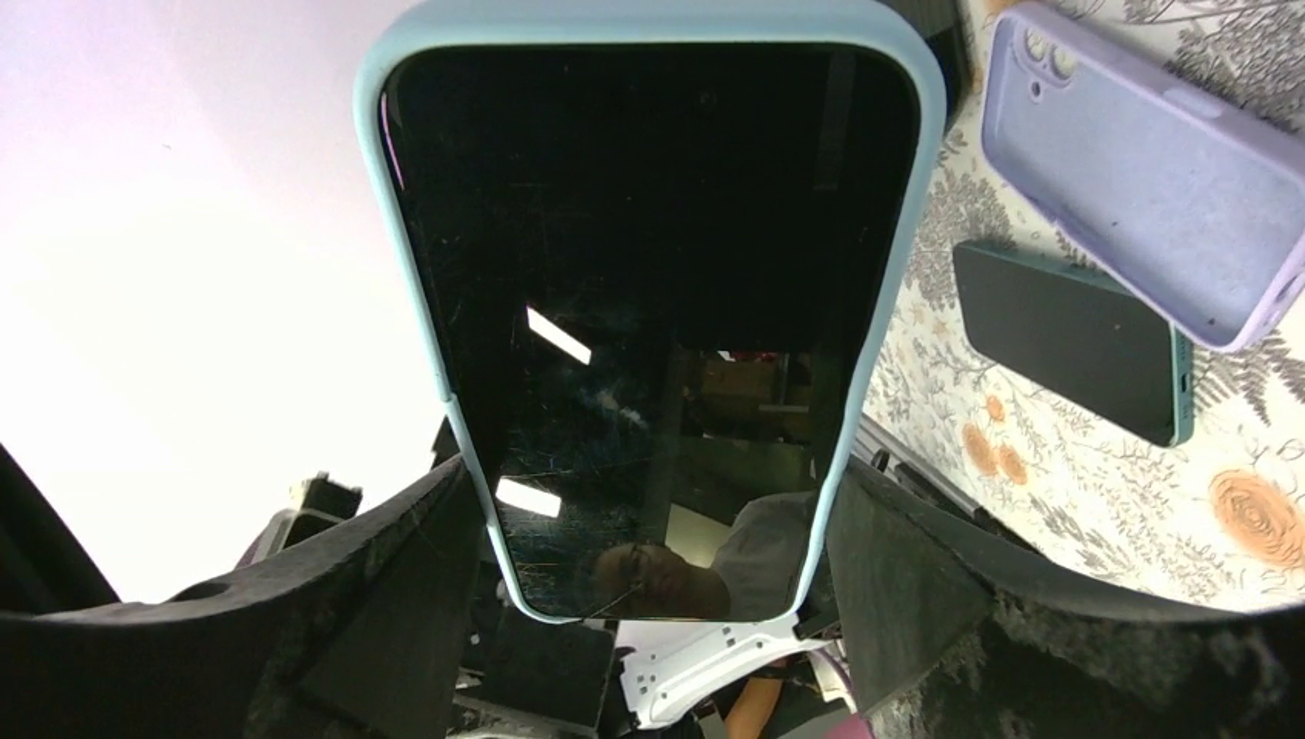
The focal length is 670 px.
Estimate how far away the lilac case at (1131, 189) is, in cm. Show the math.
True size ≈ 7.5 cm
Edge pixels: (1096, 257), (1187, 83)
Size in pixels = sqrt((1187 - 1096)^2 + (257 - 83)^2) = 196 px
Depth = focal length * true size / size in pixels = 670 * 7.5 / 196 = 25.6 cm
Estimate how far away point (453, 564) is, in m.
0.116
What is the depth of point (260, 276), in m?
0.721
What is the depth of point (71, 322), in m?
0.710
